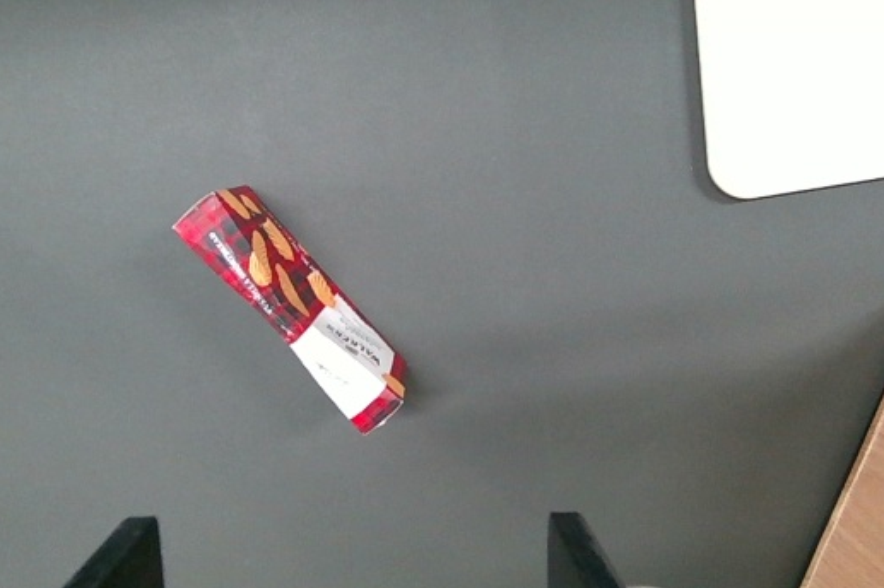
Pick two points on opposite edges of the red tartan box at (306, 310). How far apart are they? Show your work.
True size: about 21.1 cm
Edge pixels: (203, 199), (397, 409)
Apparent size = sqrt((397 - 203)^2 + (409 - 199)^2) = 286 px
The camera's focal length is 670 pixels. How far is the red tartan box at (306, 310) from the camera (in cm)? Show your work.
Distance from the camera = focal length * true size / apparent size = 670 * 21.1 / 286 = 49.4 cm
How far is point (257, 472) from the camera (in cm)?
62.0
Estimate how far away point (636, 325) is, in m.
0.590
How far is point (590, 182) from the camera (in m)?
0.568
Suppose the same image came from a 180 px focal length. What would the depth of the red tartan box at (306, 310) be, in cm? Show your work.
Distance from the camera = focal length * true size / apparent size = 180 * 21.1 / 286 = 13.3 cm
